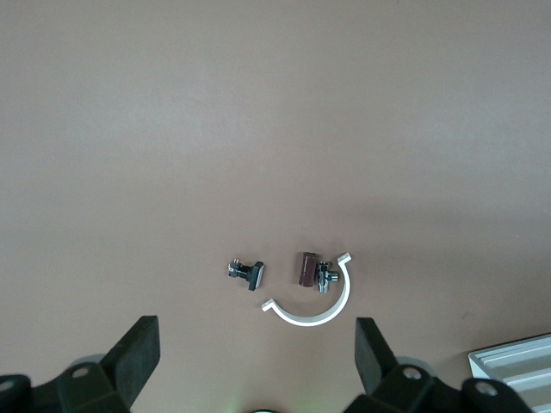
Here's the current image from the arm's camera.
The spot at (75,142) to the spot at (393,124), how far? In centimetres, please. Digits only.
59
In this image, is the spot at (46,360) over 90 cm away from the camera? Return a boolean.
false
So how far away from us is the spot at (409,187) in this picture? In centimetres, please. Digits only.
62
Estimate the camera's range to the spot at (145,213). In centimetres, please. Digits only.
64
